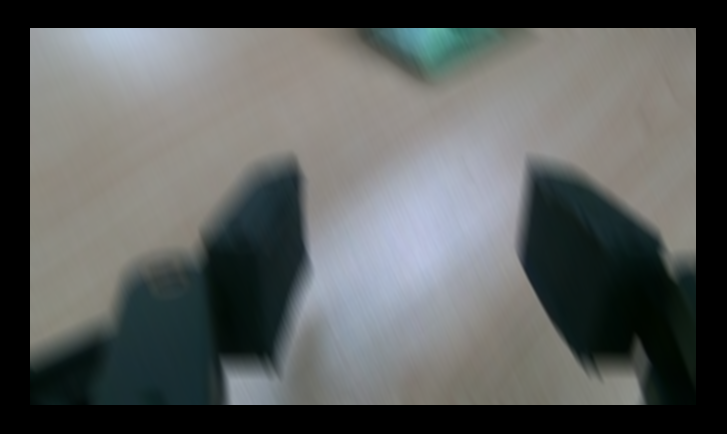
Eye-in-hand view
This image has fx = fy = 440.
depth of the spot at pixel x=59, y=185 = 14.9 centimeters
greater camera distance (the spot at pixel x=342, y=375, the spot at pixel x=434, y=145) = the spot at pixel x=434, y=145
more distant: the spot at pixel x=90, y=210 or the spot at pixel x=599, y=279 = the spot at pixel x=90, y=210
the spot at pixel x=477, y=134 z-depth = 16.7 centimeters
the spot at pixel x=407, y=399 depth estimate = 11.6 centimeters
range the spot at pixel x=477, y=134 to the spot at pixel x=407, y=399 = 10.0 centimeters
